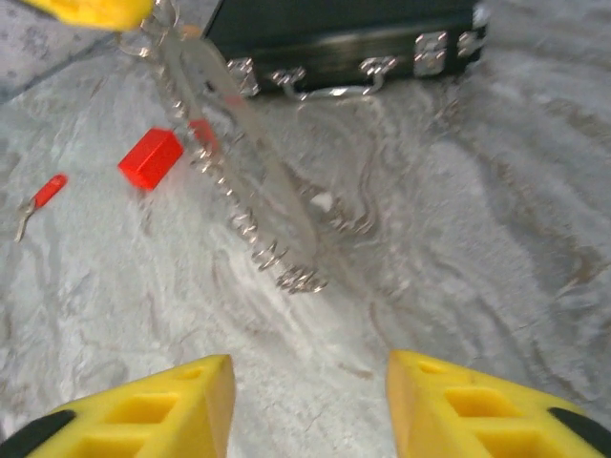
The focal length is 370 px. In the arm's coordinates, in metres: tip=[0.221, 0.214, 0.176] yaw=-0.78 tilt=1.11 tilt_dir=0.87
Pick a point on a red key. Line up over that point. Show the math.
Red key: pixel (43, 196)
Going straight down, the gripper lands at: (358, 454)
Error right in the image ≈ -0.315 m
Error up in the image ≈ 0.252 m
Image right, in the arm's axes = (cos(yaw), sin(yaw)) = (cos(-0.78), sin(-0.78)) = (0.711, -0.703)
Image up, in the arm's axes = (-sin(yaw), cos(yaw)) = (0.703, 0.711)
Move = error right × image right + error up × image up = -0.315 × (0.711, -0.703) + 0.252 × (0.703, 0.711) = (-0.047, 0.401) m
Target = tip + move = (0.221, 0.214) + (-0.047, 0.401) = (0.174, 0.615) m
Length of the move = √((-0.047)² + 0.401²) = 0.404 m
Lined up already (within 0.02 m)? 0.404 ≥ 0.02, so no
